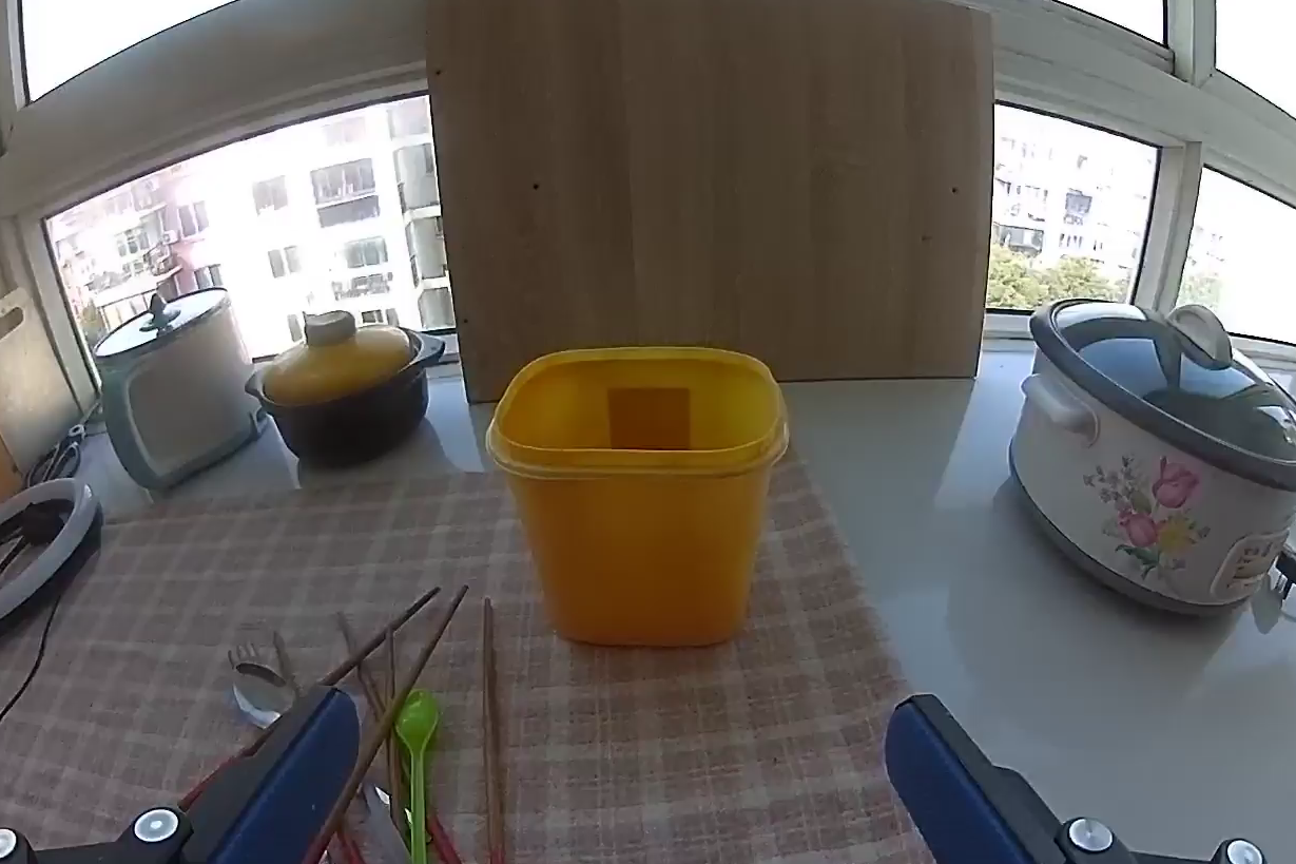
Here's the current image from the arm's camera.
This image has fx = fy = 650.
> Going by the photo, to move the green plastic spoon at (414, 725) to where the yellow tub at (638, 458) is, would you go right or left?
right
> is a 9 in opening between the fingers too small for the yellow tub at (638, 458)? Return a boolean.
False
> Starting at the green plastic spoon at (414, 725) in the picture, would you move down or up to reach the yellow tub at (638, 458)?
up
